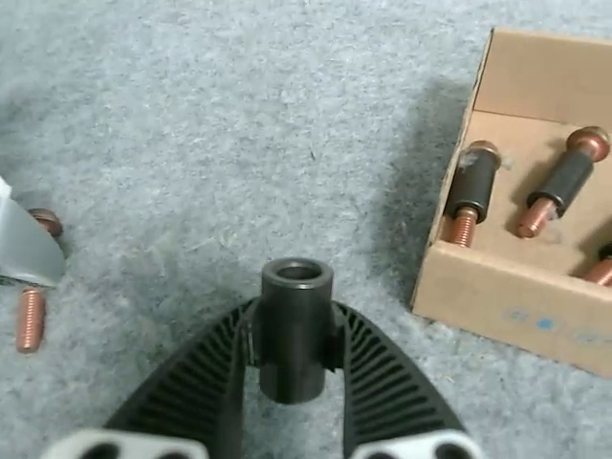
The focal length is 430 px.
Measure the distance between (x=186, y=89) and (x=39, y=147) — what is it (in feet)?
0.33

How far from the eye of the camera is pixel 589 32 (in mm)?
308

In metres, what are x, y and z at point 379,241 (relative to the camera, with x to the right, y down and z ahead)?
(0.030, 0.006, 0.212)

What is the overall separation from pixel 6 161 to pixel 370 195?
224 millimetres

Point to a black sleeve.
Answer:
(297, 279)

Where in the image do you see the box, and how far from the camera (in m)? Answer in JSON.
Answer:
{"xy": [507, 297], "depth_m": 0.147}

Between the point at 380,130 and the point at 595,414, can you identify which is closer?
the point at 595,414

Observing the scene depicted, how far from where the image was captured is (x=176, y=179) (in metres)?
0.25

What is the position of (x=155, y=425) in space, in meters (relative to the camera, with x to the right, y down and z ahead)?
(-0.029, 0.035, 0.078)

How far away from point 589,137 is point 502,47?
6.4 cm

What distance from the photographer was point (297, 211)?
0.742 ft

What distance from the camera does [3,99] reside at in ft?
1.01

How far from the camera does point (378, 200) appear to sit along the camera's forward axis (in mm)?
228

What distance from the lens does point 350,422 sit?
0.09 metres

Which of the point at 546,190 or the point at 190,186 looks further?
the point at 190,186

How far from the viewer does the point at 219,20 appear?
1.156ft

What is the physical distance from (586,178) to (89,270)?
247 millimetres

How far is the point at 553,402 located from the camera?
162mm

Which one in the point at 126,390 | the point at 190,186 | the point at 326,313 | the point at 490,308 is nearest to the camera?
the point at 326,313
